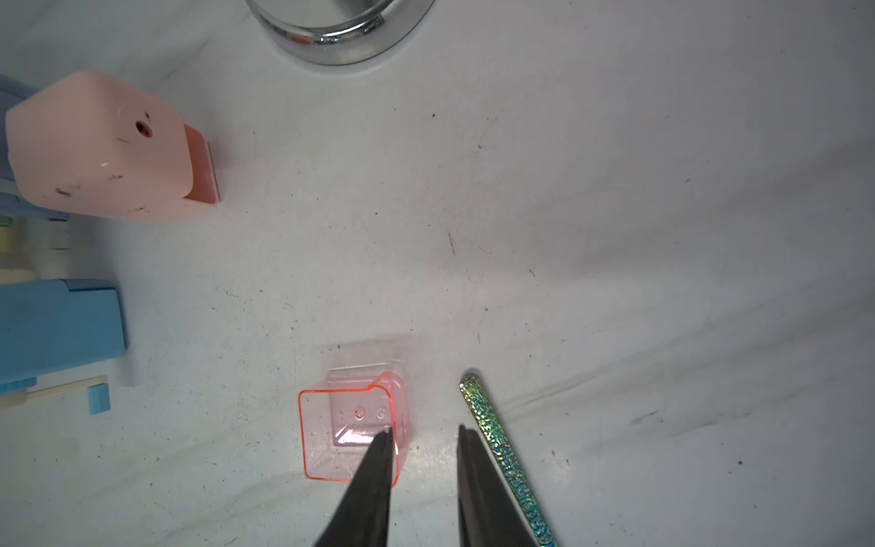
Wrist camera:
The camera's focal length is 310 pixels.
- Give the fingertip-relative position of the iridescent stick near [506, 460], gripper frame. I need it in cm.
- Should be 4.9 centimeters right, 9.2 centimeters down and 5.9 centimeters forward.
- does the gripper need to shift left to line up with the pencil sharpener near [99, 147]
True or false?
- True.
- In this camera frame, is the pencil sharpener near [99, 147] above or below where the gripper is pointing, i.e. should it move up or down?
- Camera frame says up.
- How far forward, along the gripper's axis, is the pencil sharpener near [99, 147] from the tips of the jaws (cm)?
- Roughly 9.6 centimeters ahead of the tips.
